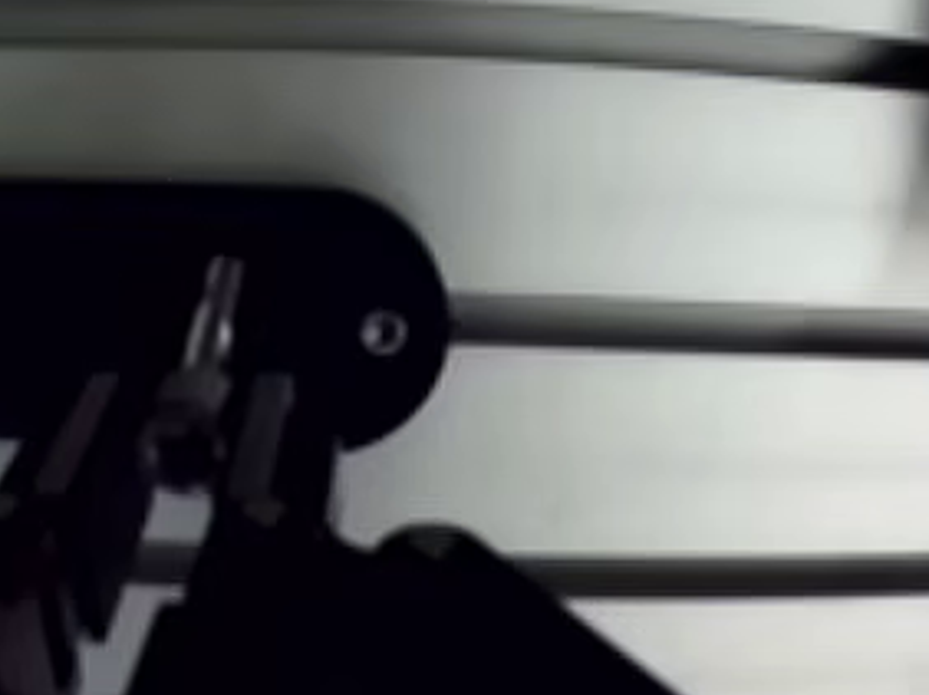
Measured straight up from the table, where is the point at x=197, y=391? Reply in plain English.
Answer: It's 5.0 cm up.
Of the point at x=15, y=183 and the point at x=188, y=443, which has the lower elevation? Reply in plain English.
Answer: The point at x=15, y=183 is lower.
